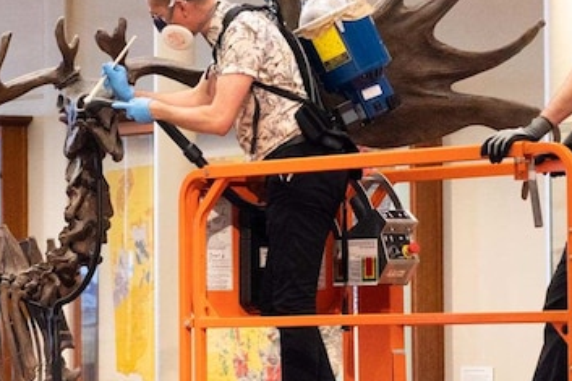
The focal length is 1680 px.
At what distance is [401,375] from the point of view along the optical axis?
5547 mm

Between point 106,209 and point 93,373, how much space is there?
6.05 meters

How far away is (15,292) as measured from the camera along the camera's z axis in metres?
6.02

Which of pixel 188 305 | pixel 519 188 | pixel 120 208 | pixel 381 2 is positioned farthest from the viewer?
pixel 120 208

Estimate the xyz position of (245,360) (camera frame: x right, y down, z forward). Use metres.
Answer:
(-0.26, 1.09, 10.77)

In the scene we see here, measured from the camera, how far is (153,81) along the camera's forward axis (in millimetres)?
11597

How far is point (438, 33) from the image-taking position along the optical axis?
1008 cm

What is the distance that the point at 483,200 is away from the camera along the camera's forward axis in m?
9.79

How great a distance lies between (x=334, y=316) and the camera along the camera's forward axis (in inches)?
176

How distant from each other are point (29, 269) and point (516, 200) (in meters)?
4.22

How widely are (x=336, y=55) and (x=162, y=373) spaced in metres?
3.32

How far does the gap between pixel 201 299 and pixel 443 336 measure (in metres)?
5.19

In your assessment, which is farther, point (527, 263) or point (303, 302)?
point (527, 263)

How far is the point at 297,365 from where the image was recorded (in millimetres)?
4841

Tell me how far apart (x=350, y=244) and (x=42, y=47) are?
24.1 ft

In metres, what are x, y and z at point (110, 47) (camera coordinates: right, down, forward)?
(-0.56, -0.46, 5.41)

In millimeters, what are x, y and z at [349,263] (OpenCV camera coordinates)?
(189, 218, 5045)

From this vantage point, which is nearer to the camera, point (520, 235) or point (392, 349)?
point (392, 349)

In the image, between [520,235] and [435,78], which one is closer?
[435,78]

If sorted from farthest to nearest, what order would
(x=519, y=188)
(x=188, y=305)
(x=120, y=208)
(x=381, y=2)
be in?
(x=120, y=208) > (x=519, y=188) > (x=381, y=2) > (x=188, y=305)

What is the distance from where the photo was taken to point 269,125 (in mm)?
4991

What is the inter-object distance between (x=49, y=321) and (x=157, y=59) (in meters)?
1.10

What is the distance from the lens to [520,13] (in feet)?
32.5
